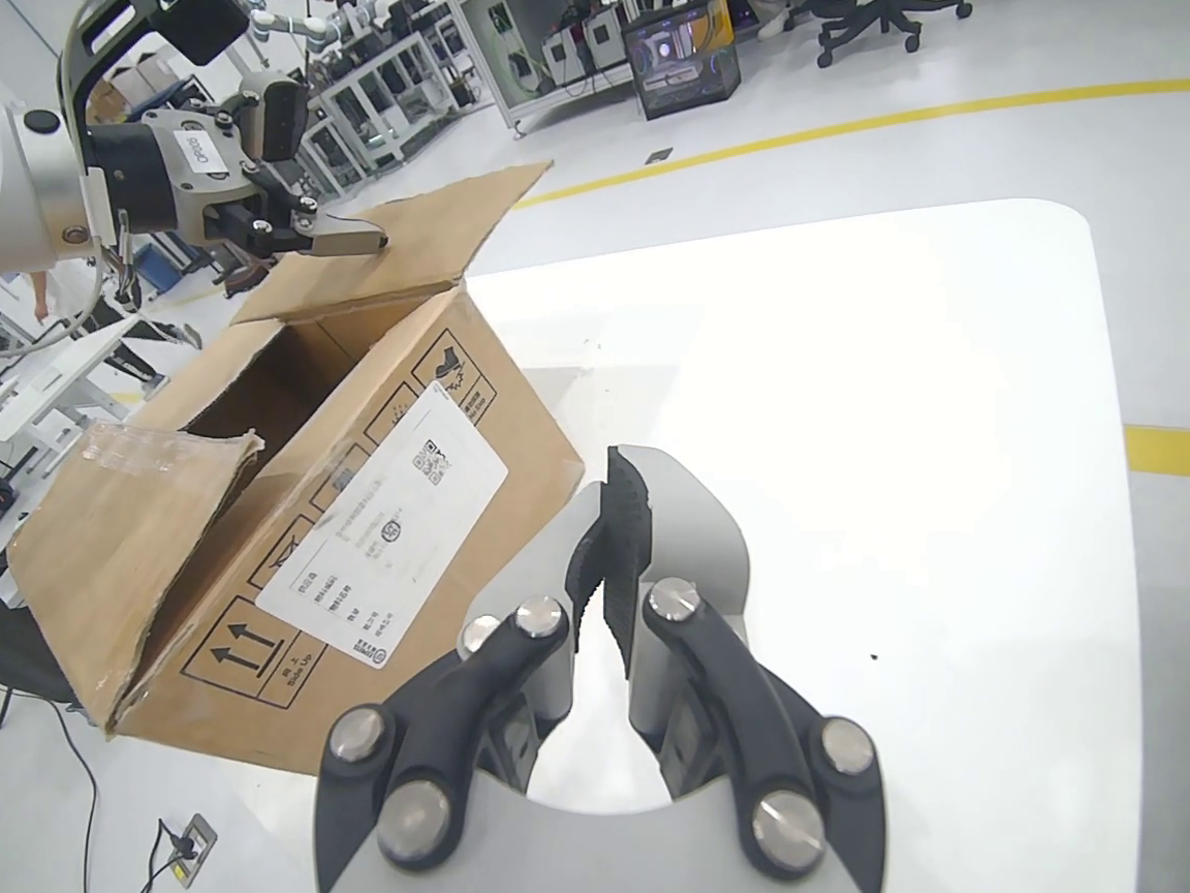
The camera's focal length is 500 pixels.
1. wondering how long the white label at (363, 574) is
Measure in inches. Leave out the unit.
5.1
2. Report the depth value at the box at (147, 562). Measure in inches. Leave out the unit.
7.5
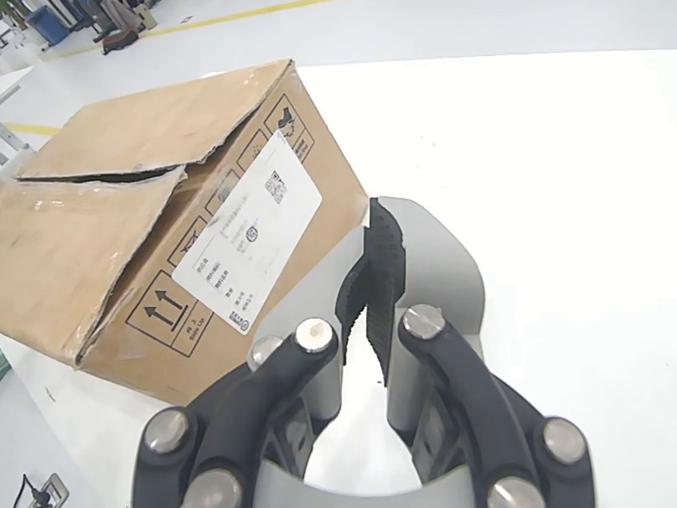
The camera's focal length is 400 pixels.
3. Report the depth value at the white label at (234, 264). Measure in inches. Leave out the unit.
10.5
